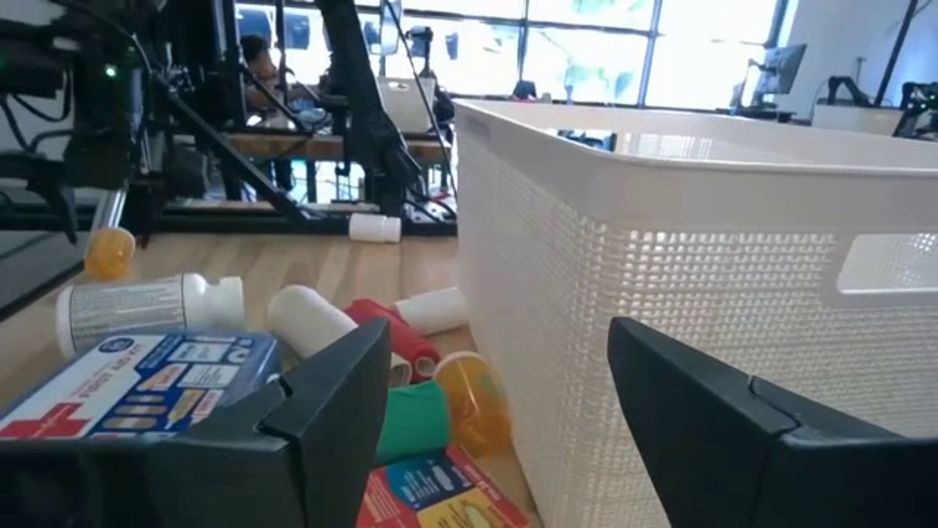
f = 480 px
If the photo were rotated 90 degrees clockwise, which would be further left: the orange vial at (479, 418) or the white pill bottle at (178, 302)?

the orange vial

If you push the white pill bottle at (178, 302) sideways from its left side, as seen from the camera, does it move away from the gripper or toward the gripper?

toward the gripper

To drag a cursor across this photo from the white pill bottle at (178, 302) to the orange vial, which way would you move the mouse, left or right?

right

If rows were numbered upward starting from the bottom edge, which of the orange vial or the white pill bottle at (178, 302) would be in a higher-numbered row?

the white pill bottle

